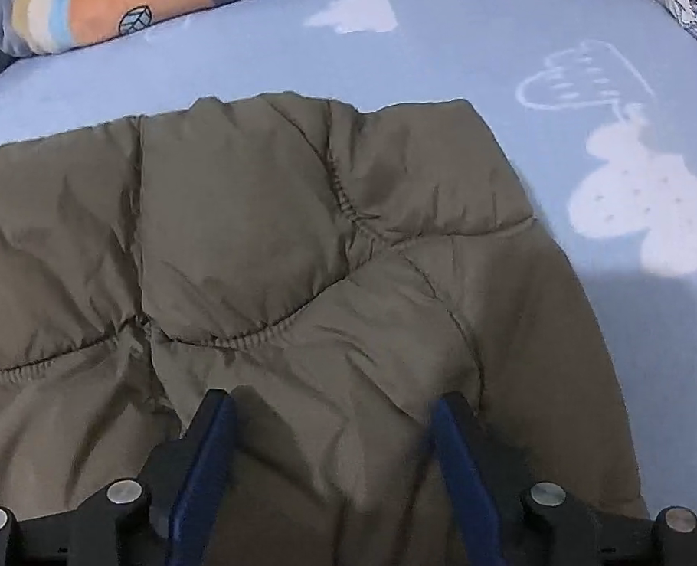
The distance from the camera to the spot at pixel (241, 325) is 13.7 centimetres.
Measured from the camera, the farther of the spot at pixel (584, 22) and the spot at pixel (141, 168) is the spot at pixel (584, 22).
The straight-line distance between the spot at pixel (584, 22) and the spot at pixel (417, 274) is 37.0 centimetres.
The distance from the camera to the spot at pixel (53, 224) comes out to 13.2 centimetres.
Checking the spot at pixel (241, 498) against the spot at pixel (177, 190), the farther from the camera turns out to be the spot at pixel (177, 190).
